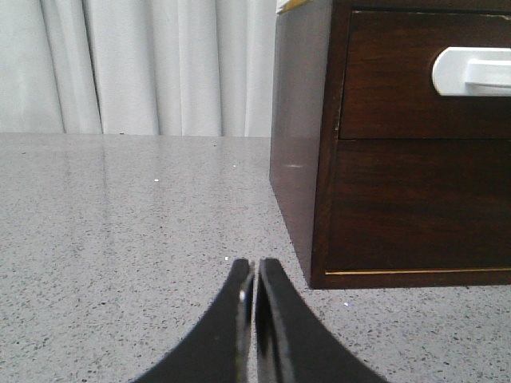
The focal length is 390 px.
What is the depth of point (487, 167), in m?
0.279
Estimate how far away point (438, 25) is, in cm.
24.7
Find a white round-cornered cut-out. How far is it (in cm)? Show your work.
Location: (473, 71)
Edge pixels: (471, 47), (471, 96)
Span in the image = 96 - 47 = 49 px
Actual span: about 3.0 cm
Depth = focal length * actual span / span in the image = 390 * 3.0 / 49 = 23.9 cm
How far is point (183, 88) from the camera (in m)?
0.735
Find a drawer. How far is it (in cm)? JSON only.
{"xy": [395, 76], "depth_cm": 25.4}
